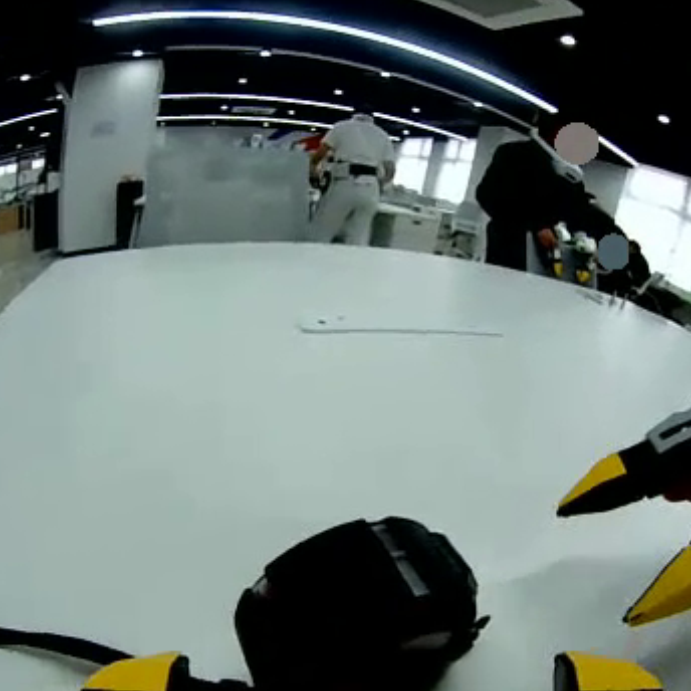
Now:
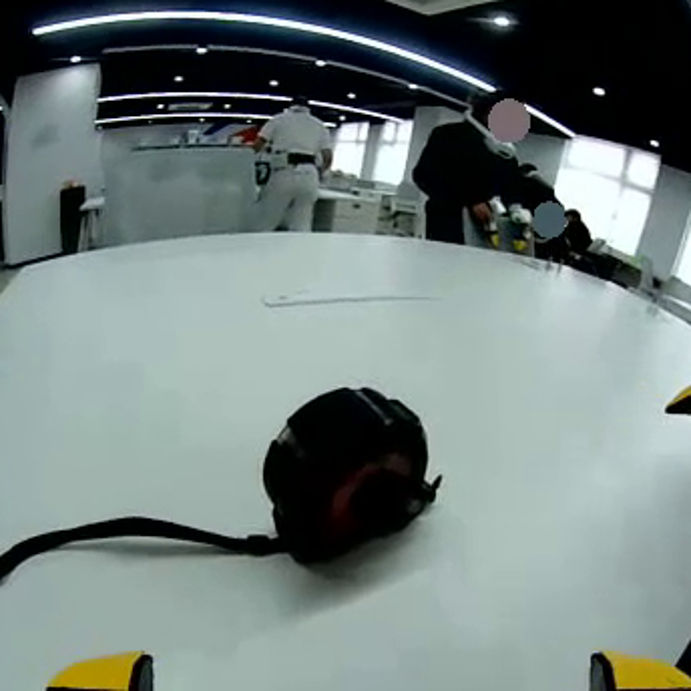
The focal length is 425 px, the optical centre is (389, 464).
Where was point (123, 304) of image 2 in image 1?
[142, 316]
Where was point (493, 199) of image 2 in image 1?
[558, 225]
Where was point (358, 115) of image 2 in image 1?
[422, 130]
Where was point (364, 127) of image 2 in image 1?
[428, 143]
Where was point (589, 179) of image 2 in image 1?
[650, 211]
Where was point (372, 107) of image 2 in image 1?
[436, 123]
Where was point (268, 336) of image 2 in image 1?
[295, 372]
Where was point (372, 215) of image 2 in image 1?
[432, 233]
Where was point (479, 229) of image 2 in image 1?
[541, 256]
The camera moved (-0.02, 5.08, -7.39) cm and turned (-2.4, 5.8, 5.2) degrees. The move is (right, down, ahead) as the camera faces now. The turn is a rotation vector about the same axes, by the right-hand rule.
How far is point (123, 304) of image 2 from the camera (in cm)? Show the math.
Match in image 1: (142, 316)
Lens distortion: too large to triangulate
Depth ≈ 48.7 cm
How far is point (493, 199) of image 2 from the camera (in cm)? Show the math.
Match in image 1: (558, 225)
Lens distortion: too large to triangulate
Depth ≈ 138.6 cm
